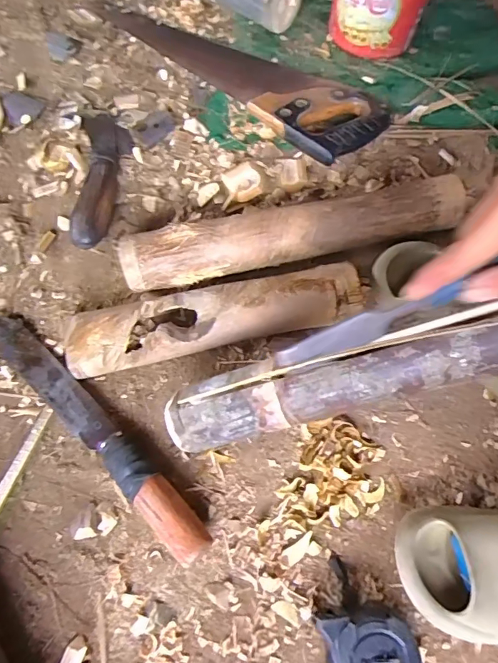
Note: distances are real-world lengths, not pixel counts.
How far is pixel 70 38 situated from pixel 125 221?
329mm

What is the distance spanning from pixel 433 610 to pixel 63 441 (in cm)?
38.1

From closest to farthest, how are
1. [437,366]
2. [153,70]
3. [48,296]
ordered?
1. [437,366]
2. [48,296]
3. [153,70]

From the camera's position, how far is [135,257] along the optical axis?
481mm

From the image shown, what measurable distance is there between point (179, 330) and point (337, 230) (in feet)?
0.676

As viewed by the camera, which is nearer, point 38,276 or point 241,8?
point 38,276

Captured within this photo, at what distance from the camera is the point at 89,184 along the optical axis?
55.4 cm

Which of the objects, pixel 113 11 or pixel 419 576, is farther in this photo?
pixel 113 11

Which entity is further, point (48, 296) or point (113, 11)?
point (113, 11)

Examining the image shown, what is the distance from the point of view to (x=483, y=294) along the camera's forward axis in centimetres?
28.4

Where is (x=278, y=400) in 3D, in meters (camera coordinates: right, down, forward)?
(0.025, 0.058, 0.385)

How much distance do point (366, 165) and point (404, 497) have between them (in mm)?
417

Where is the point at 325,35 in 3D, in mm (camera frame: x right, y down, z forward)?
(117, -452, 692)

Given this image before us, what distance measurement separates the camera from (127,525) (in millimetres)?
440

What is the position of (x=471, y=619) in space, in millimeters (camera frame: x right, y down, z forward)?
(189, 246, 386)

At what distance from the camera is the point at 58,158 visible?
0.588 meters

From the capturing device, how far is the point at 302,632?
1.354ft

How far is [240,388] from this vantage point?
15.84 inches

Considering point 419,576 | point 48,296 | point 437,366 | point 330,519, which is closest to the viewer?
point 437,366

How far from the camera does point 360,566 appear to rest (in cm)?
43.6

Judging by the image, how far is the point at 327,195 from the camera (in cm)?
59.4

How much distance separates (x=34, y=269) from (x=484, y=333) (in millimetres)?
481

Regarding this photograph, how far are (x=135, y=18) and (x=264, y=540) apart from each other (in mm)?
748
